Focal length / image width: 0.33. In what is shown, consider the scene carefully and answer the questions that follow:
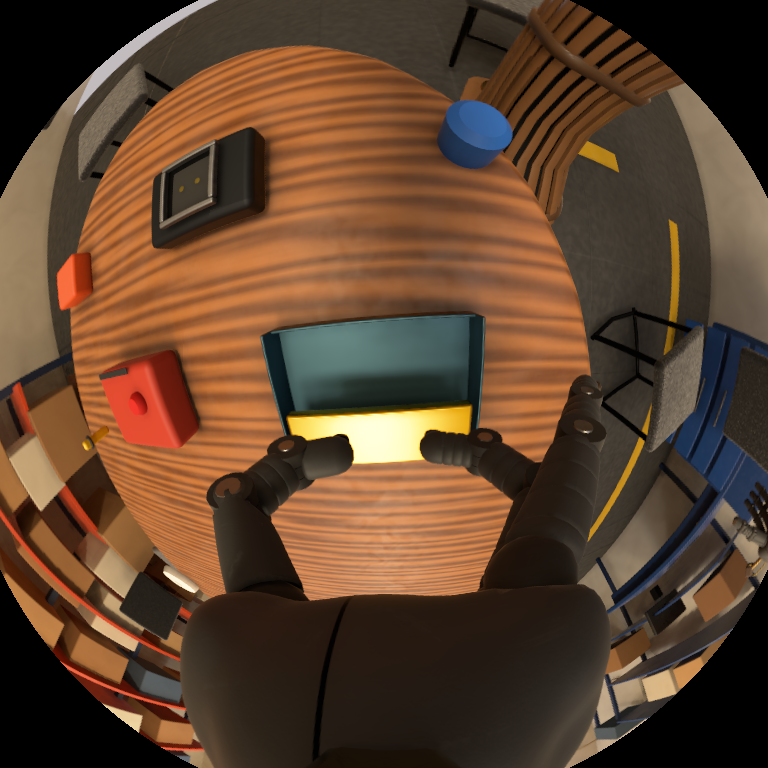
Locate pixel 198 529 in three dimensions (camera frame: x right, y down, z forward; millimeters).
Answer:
(-385, 302, 375)

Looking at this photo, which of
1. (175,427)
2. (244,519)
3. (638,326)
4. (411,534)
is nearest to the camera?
(244,519)

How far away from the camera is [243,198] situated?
14.7cm

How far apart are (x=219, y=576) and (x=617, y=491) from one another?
8.978ft

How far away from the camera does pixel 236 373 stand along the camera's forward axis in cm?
24.2

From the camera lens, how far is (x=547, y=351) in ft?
0.753

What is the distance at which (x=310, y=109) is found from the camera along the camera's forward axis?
13.7 centimetres

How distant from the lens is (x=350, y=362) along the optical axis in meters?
0.233

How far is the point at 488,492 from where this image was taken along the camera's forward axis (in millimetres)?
305

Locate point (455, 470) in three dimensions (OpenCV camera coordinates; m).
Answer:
(0.085, 0.103, 0.288)

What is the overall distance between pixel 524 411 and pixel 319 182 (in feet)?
1.016

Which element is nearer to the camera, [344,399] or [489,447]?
[489,447]

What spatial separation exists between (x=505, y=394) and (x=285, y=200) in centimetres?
28.7

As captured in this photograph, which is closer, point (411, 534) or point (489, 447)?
point (489, 447)

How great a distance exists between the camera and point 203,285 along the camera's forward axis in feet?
0.673

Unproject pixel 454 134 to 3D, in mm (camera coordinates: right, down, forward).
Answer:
(53, -189, 124)

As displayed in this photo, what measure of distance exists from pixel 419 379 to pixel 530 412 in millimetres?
138

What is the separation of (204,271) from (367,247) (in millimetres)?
169

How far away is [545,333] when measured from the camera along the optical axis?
22.2 cm

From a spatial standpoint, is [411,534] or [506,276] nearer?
[506,276]

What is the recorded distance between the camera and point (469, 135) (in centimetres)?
11.9

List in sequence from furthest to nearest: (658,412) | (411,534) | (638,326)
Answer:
1. (638,326)
2. (658,412)
3. (411,534)

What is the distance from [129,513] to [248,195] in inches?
95.74
